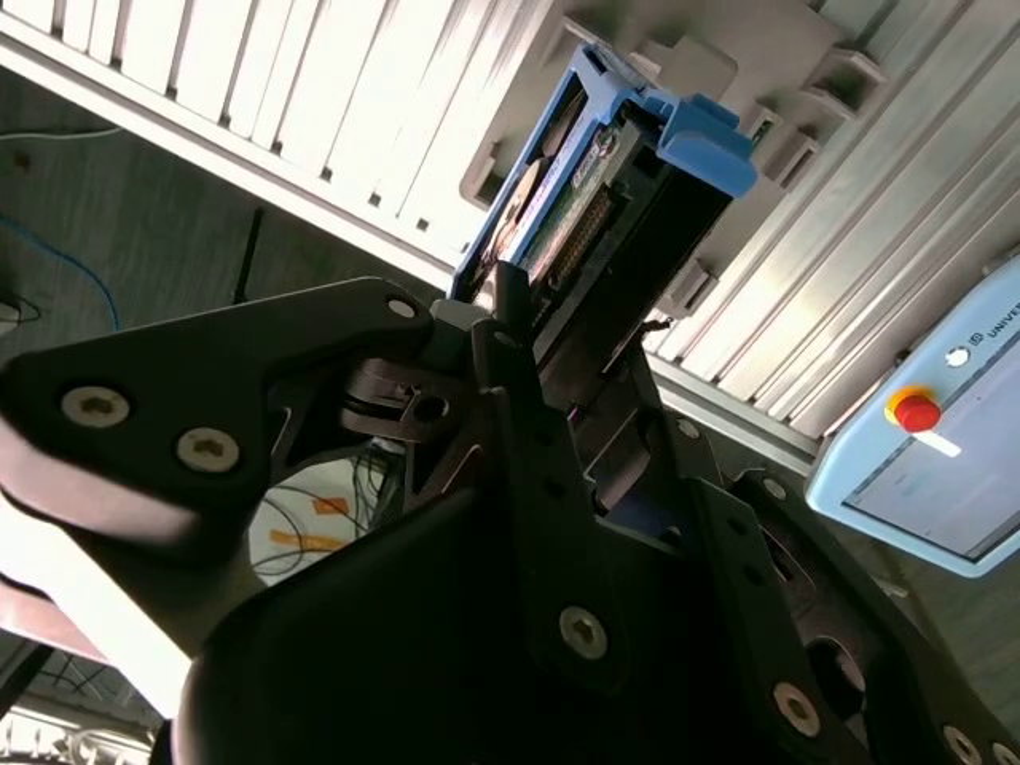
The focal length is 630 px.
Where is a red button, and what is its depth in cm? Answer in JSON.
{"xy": [915, 413], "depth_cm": 47.6}
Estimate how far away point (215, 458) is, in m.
0.070
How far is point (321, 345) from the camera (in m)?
0.094
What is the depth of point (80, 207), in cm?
136.7
